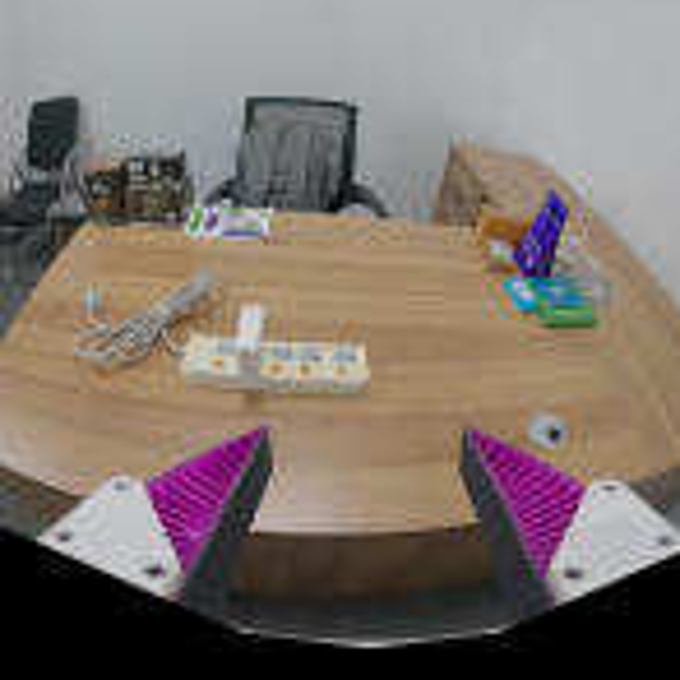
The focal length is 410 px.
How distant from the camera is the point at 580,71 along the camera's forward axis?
3.849 ft

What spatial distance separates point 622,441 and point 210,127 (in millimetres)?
1994

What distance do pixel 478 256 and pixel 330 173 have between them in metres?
0.703

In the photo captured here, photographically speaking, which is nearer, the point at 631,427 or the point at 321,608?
the point at 631,427

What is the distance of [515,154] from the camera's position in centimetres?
157.7

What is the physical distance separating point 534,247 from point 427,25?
1.354m

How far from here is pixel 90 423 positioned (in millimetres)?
478

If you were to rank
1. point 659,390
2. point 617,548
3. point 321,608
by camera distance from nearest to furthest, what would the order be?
point 617,548, point 659,390, point 321,608

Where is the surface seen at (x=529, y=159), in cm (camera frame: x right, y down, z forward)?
(85.6, -79.7, 155.4)

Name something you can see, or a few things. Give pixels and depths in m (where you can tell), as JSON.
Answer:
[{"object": "wooden desk", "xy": [386, 404], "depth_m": 0.578}, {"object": "white charger block", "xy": [242, 326], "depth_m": 0.499}, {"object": "white cable", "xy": [141, 321]}, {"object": "white power strip", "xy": [279, 353], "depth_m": 0.579}]

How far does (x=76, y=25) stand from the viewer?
3.809 feet

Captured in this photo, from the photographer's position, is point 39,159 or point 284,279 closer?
point 284,279

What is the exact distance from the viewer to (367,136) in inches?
70.89

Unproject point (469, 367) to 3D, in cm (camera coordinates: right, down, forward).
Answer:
(21.1, 4.9, 64.4)

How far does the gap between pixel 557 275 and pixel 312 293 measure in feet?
1.940

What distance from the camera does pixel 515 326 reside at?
2.397ft

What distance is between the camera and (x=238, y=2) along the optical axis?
1.266m

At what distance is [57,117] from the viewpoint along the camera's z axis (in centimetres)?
143.2
